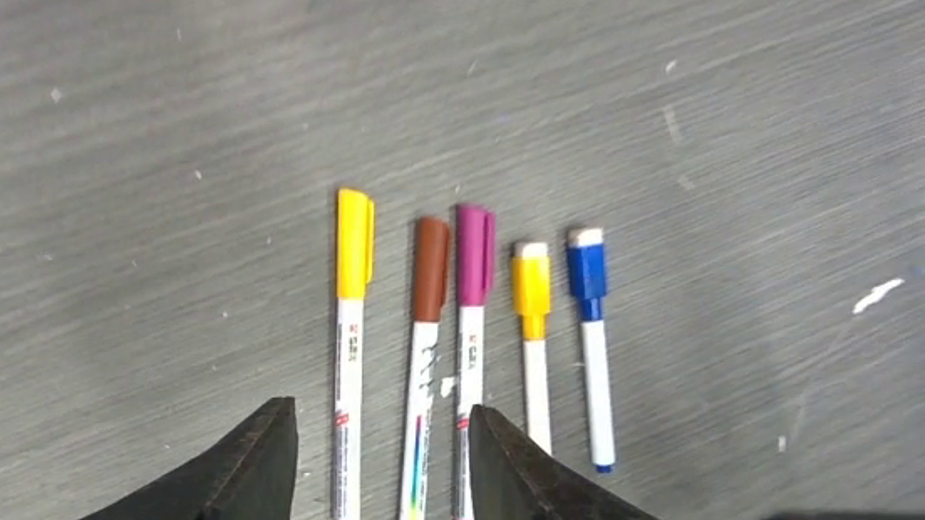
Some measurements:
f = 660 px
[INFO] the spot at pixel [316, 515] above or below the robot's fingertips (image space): below
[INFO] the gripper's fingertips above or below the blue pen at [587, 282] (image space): below
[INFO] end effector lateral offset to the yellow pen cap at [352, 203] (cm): left 1.2
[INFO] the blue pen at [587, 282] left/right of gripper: right
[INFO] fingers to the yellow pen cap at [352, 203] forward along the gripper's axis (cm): 11.8
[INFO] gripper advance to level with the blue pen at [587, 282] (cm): 11.4
